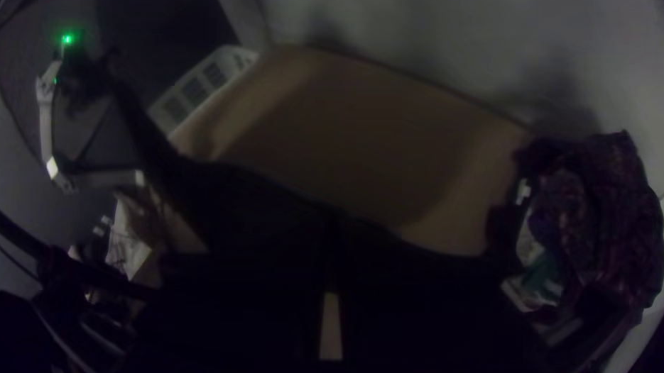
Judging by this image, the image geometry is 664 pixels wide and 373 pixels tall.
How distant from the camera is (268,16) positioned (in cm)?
101.1

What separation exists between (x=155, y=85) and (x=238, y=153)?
142.3cm

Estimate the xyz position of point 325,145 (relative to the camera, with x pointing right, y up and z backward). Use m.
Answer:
(-0.015, 0.094, -0.550)

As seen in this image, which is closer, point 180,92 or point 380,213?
point 380,213

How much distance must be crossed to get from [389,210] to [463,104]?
0.33 m

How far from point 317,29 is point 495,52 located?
0.72m

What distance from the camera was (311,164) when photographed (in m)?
0.53

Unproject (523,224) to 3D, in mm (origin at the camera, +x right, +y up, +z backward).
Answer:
(284, -67, -278)

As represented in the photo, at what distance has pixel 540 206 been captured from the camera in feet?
0.73

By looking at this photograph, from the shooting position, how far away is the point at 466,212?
39.8 centimetres

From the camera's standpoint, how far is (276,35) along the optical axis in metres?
1.11

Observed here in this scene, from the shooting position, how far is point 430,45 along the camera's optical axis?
1.916 ft

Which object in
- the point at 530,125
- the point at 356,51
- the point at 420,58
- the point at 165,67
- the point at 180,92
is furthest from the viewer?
the point at 165,67

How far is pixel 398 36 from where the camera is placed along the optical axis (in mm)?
637

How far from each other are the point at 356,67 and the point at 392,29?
0.585 ft

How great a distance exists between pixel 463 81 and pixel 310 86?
0.46 m

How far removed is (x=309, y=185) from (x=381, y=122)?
22.0 cm

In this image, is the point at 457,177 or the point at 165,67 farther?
the point at 165,67

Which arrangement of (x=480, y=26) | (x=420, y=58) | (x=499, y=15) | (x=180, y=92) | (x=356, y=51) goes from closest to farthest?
(x=499, y=15), (x=480, y=26), (x=420, y=58), (x=356, y=51), (x=180, y=92)

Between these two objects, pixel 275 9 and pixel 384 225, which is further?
pixel 275 9

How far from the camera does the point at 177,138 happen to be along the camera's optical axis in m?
0.73

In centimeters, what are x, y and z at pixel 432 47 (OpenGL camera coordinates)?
(29.6, 39.8, -58.5)

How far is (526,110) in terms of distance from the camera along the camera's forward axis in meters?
0.49
